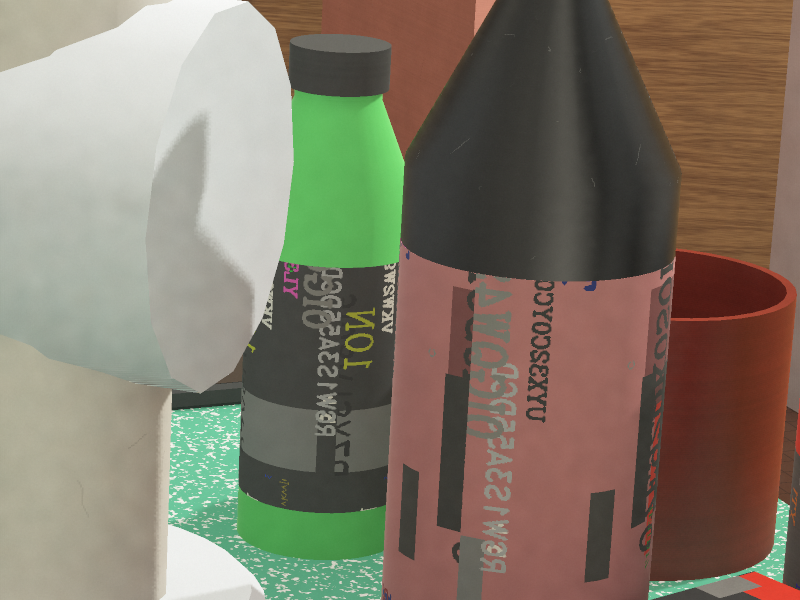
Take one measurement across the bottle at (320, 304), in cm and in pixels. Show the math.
True size ~ 15.7 cm
Endpoints: (307, 558), (335, 34)
Apparent size = sqrt((335 - 307)**2 + (558 - 34)**2) = 525 px
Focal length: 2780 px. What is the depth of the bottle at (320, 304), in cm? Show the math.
Distance = focal length * true size / apparent size = 2780 * 15.7 / 525 = 83.1 cm
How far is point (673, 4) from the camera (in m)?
3.497
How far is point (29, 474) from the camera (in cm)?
66.6
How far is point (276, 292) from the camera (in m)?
0.818
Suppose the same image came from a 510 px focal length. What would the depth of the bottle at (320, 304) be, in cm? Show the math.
Distance = focal length * true size / apparent size = 510 * 15.7 / 525 = 15.3 cm
